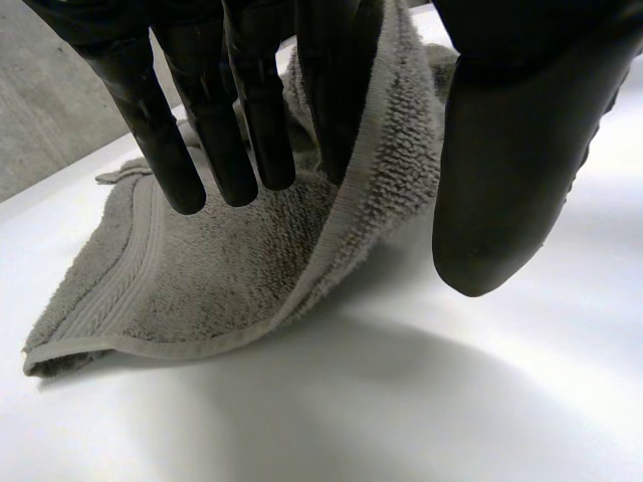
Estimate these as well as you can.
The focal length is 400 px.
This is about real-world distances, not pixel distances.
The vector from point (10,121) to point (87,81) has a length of 132 mm.
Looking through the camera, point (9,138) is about 590 mm away.
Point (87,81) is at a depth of 651 mm.
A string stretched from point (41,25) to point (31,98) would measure 111 mm.
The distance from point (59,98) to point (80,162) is 103 mm.
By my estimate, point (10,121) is 587 mm from the camera.
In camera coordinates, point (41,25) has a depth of 595 mm.
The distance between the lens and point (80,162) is 643 mm.
